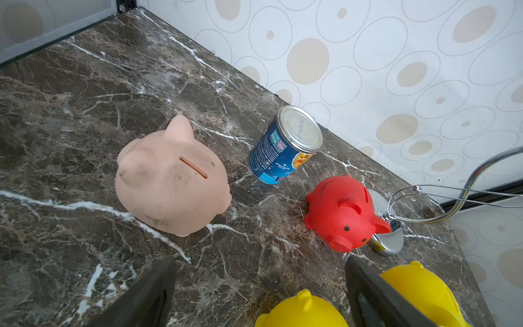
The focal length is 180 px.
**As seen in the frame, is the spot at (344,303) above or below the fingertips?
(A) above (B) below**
B

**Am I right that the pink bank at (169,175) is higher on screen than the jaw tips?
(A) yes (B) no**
A

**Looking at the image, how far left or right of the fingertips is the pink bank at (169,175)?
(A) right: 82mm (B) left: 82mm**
B

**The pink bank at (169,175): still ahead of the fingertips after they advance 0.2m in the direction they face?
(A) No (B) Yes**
A

